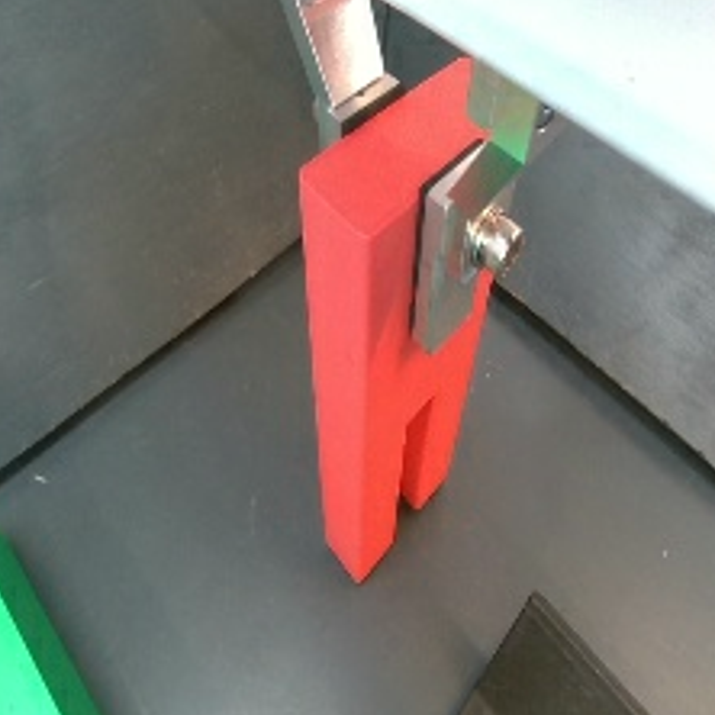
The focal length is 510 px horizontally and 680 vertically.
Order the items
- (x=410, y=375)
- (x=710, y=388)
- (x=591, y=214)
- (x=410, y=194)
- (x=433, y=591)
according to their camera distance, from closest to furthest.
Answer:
(x=410, y=194)
(x=410, y=375)
(x=433, y=591)
(x=710, y=388)
(x=591, y=214)

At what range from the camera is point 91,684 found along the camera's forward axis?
20.7 cm

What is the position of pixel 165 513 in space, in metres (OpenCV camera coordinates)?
(-0.093, 0.057, 0.244)

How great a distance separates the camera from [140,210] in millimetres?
275

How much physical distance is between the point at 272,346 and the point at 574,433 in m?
0.173

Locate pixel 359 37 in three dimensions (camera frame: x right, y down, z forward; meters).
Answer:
(0.001, -0.064, 0.136)

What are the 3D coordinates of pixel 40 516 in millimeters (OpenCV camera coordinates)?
(-153, 58, 242)

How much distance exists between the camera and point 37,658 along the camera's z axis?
0.170m

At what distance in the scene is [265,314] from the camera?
0.306m

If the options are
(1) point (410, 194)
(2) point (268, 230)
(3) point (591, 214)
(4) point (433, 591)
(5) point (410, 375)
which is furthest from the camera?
(2) point (268, 230)

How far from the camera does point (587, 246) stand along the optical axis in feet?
0.934

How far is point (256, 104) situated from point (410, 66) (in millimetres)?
111

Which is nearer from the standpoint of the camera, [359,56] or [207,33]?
[359,56]

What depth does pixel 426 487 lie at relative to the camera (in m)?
0.239

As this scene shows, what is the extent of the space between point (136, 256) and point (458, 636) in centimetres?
21.8

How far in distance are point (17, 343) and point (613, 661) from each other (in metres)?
0.299

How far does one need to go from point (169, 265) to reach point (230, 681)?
167 mm

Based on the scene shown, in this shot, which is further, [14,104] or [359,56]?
[14,104]

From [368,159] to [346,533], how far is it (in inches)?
5.07

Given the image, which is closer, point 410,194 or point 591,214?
point 410,194

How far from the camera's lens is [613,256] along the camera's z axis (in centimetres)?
27.8

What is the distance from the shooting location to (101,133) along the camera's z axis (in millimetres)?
264

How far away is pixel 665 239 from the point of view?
10.44 inches
